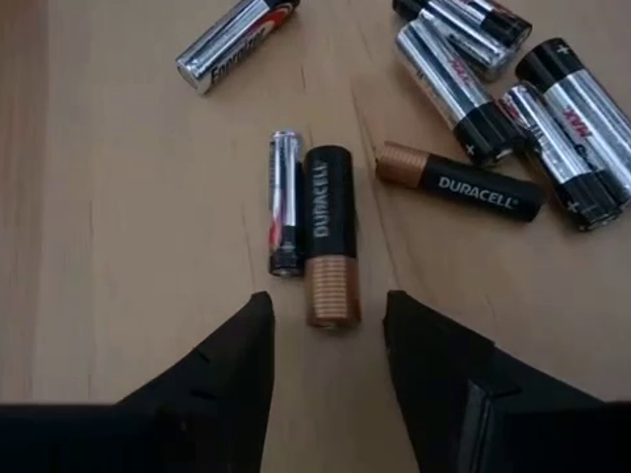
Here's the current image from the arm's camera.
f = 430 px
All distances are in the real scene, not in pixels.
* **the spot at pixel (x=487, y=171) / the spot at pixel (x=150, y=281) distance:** 10.0 cm
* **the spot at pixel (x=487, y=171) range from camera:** 11.7 cm
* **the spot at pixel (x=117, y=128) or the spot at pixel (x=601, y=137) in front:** the spot at pixel (x=601, y=137)
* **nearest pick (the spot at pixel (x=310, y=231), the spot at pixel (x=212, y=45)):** the spot at pixel (x=310, y=231)
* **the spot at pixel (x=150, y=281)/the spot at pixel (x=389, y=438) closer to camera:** the spot at pixel (x=389, y=438)
